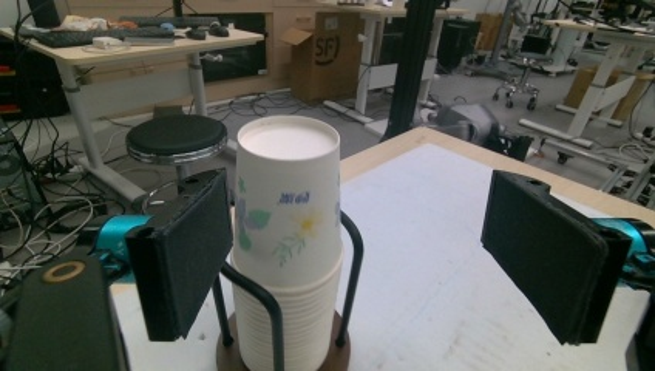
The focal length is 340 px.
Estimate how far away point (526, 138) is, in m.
1.840
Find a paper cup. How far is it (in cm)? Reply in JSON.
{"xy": [288, 211], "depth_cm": 16.4}
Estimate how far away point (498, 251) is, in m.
0.100
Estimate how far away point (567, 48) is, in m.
4.410
